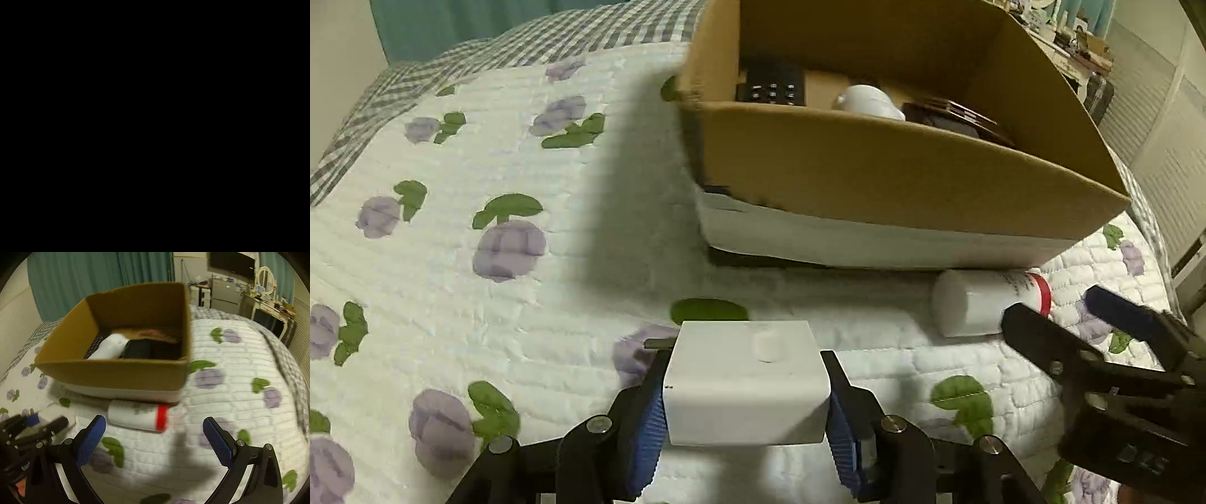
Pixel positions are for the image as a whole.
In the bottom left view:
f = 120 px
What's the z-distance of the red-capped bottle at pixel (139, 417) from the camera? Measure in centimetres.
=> Close to 13.6 cm.
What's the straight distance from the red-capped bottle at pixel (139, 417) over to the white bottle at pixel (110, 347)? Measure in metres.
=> 0.124 m
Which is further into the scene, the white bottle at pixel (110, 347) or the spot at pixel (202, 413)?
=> The white bottle at pixel (110, 347) is deeper.
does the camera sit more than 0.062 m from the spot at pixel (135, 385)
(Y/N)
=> Y
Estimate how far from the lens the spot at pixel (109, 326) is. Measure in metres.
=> I'd estimate 0.264 m.
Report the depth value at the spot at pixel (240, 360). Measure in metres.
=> I'd estimate 0.172 m.
